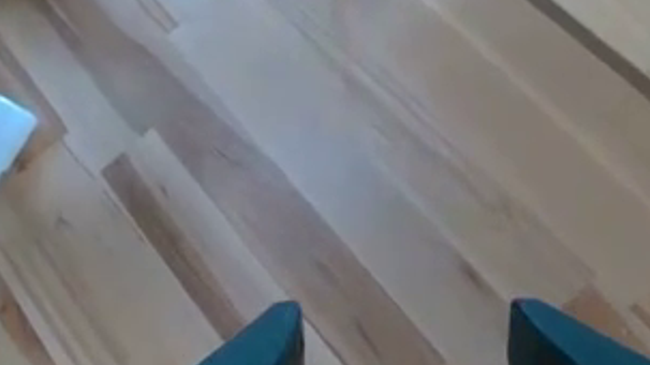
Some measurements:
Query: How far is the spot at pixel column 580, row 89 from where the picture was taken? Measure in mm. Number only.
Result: 387
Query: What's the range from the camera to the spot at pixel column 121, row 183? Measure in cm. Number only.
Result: 43.6
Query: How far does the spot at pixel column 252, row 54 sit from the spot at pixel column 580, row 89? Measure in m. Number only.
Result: 0.200
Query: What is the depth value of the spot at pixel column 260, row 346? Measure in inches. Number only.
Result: 3.4
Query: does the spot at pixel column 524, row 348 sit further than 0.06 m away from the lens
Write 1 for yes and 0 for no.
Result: 1
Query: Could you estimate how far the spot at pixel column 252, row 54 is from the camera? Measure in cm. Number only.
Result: 44.5
